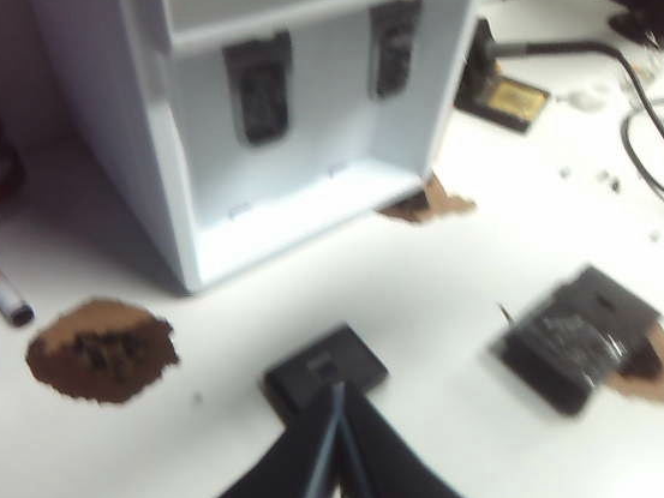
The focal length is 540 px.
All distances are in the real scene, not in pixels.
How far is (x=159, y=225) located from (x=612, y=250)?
0.388 meters

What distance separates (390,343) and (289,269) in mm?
105

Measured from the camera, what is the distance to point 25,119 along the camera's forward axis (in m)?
0.503

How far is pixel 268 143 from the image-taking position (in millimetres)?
354

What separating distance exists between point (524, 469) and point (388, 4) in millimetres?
312

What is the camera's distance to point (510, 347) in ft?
1.298

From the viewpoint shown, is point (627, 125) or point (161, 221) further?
point (627, 125)

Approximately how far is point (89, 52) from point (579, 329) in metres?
0.377

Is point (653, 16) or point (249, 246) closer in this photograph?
point (249, 246)

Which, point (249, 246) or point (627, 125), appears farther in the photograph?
point (627, 125)

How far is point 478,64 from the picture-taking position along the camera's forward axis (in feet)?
1.897

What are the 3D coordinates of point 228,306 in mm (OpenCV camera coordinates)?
(-81, 45, 427)

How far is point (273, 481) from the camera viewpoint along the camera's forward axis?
7.0 cm

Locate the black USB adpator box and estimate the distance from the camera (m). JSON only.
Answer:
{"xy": [324, 370], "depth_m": 0.370}

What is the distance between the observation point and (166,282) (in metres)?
0.440

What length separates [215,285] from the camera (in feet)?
1.419

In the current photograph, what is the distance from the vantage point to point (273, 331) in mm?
413

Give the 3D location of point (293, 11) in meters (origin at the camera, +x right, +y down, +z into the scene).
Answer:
(-0.019, -0.119, 0.277)
